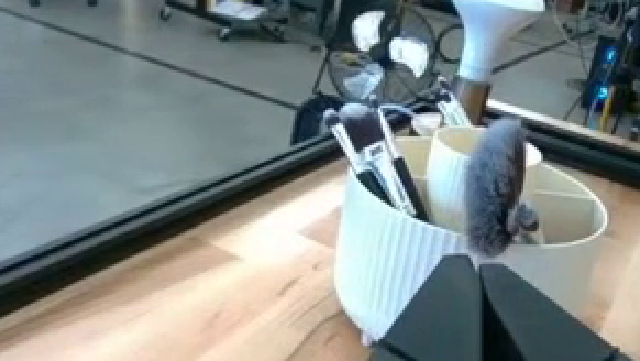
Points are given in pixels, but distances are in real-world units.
1. Quick check: how far is the spot at pixel (467, 326) from the spot at pixel (40, 95)?
2.54 metres.
2. Along the viewing direction, how far away is the spot at pixel (177, 78)?
2.67 metres.
3. Tell me the distance from the viewpoint to the spot at pixel (150, 12).
3.28 metres.
